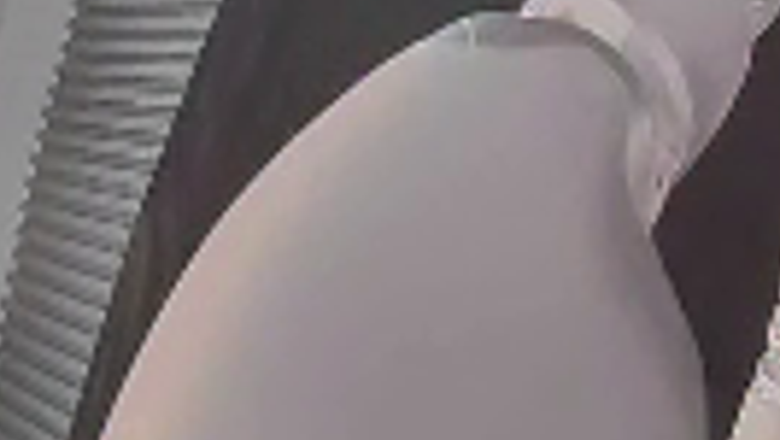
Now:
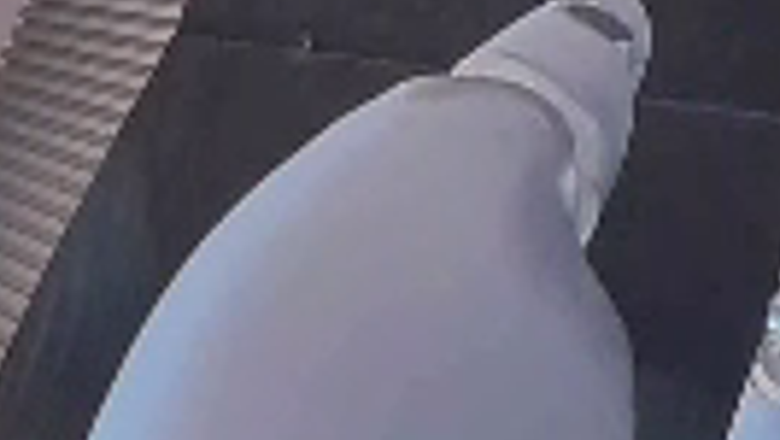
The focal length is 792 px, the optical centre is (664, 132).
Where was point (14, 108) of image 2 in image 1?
[86, 75]
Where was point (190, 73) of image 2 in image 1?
[256, 0]
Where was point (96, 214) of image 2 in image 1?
[179, 158]
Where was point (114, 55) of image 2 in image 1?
[178, 0]
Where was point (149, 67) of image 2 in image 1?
[214, 4]
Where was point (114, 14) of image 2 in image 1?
out of view
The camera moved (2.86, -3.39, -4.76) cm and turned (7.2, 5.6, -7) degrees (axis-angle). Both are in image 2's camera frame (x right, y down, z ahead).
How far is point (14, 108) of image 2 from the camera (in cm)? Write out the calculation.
Same point in image 1: (86, 75)
Lens distortion: too large to triangulate
Depth ≈ 116.8 cm
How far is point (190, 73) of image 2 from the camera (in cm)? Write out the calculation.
Same point in image 1: (256, 0)
Lens distortion: too large to triangulate
Depth ≈ 104.3 cm
